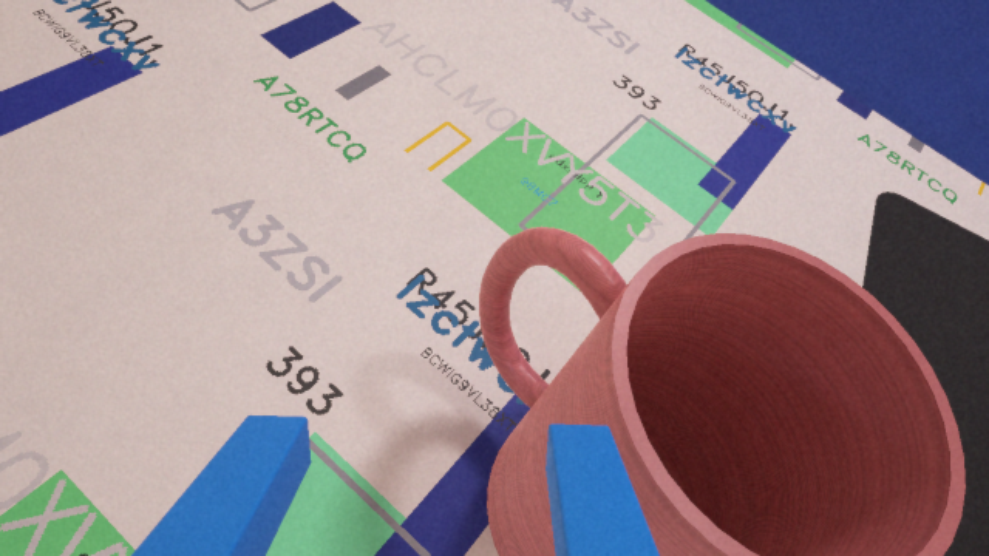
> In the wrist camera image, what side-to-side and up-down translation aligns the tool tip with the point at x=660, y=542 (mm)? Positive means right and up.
(41, -24)
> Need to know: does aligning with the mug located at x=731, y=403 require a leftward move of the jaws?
no
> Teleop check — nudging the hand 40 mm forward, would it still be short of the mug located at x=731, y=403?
yes
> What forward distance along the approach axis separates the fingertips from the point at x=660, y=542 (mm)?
6
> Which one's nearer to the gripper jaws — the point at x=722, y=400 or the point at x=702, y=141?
point at x=722, y=400
